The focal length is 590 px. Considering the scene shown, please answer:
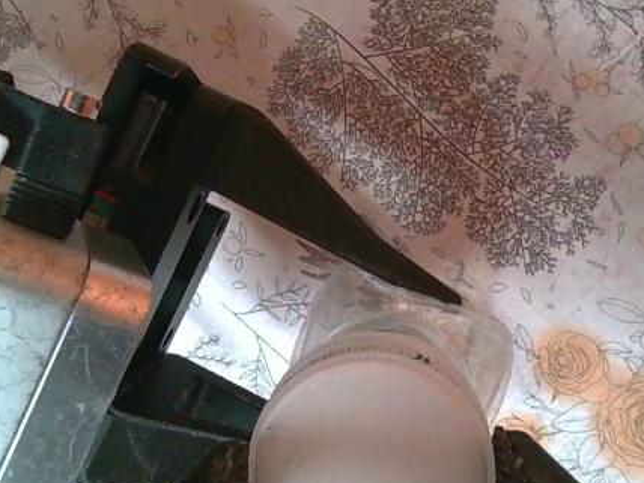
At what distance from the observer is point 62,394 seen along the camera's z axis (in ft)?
0.248

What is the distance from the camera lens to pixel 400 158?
254mm

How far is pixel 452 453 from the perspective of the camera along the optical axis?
8.6 centimetres

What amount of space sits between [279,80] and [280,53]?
0.039 feet

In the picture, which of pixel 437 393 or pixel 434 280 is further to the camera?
pixel 434 280

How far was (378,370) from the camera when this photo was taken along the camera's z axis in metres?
0.089

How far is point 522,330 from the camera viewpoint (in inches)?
9.61

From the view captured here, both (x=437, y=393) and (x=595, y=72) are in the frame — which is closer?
(x=437, y=393)

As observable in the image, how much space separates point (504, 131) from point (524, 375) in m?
0.104

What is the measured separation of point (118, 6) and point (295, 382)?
0.794 ft

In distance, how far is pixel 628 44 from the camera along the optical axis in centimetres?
24.1

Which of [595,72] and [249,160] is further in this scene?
[595,72]

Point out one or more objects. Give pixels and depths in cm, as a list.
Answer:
- white cap [370,482]: 8.8 cm

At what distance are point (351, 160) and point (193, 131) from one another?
129mm

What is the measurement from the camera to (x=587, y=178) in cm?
24.2

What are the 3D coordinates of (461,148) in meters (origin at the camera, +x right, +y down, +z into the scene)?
(0.060, -0.040, 0.250)

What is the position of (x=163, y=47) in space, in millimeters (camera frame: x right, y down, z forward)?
(-71, -87, 272)

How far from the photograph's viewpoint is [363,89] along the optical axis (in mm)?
257
